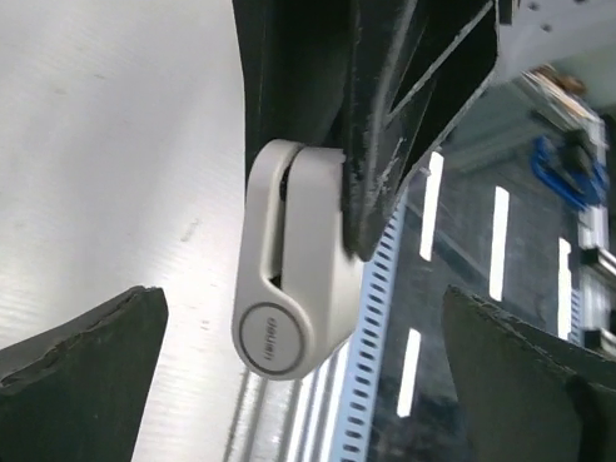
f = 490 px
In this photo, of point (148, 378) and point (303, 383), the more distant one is point (303, 383).
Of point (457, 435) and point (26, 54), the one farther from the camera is point (457, 435).
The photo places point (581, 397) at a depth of 7.4 cm.
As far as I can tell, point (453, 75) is 15.1 cm from the camera.
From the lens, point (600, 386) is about 7.5 cm away.
